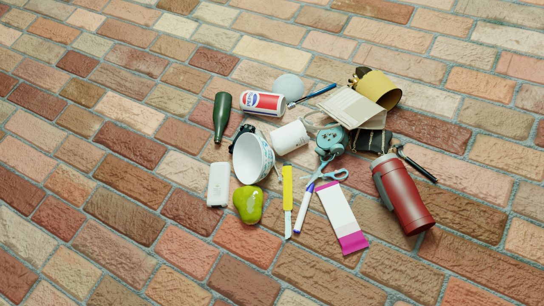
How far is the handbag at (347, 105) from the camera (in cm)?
106.8
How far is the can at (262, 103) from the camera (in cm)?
119.8
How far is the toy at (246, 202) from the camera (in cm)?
105.8
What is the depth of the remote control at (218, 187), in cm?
112.1
